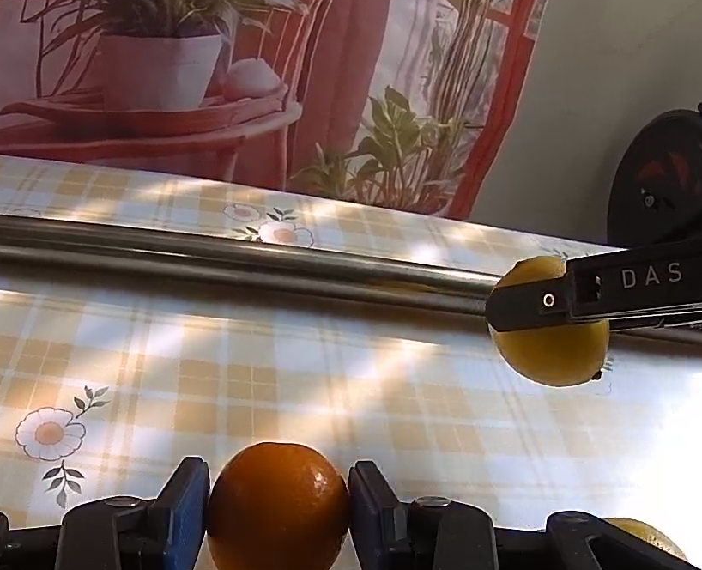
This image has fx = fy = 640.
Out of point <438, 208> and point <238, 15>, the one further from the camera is point <438, 208>.
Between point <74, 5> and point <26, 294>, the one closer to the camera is point <26, 294>.
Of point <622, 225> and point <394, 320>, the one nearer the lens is point <394, 320>.
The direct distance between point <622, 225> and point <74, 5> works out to 133.0 cm.
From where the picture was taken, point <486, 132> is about 109.2 cm away.
